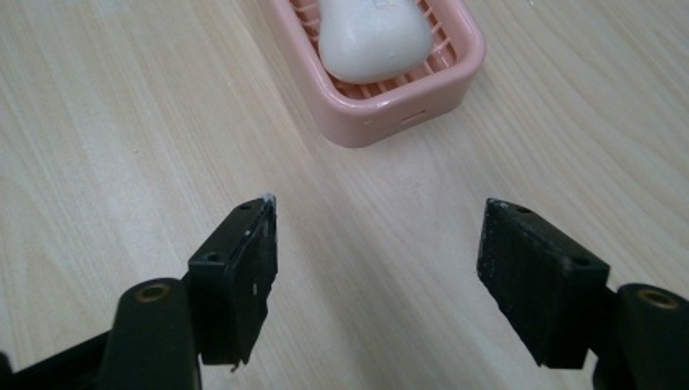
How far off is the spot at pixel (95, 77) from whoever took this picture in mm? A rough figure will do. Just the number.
187
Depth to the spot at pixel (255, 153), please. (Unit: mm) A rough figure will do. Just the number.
180
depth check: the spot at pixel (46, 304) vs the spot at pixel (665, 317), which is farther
spot at pixel (46, 304)
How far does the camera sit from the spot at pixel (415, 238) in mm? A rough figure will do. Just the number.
174
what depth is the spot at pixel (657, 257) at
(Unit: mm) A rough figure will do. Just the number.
178
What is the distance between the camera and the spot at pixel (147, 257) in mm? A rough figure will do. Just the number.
165
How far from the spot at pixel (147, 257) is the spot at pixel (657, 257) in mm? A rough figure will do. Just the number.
252
